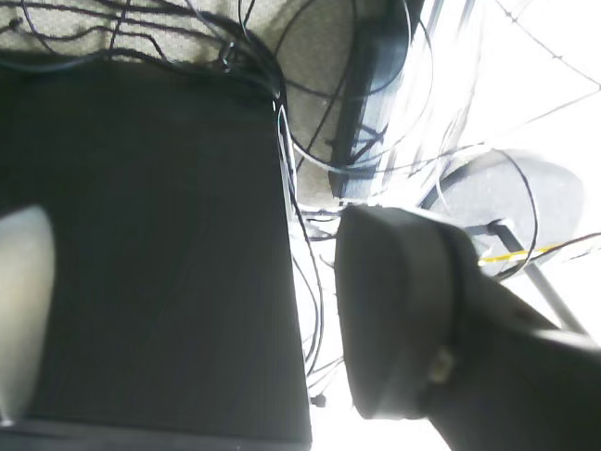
The spot at pixel (37, 418) lies at roughly 9.6 in from the camera.
Between the spot at pixel (495, 32) and the spot at pixel (64, 310), the one that lies farther from the camera is the spot at pixel (495, 32).
The camera is separated from the spot at pixel (217, 233) by 15.6 in.
The spot at pixel (498, 202) is at a depth of 31.2 in.
Looking at the spot at pixel (591, 93) and the spot at pixel (228, 351), the one further back is the spot at pixel (591, 93).
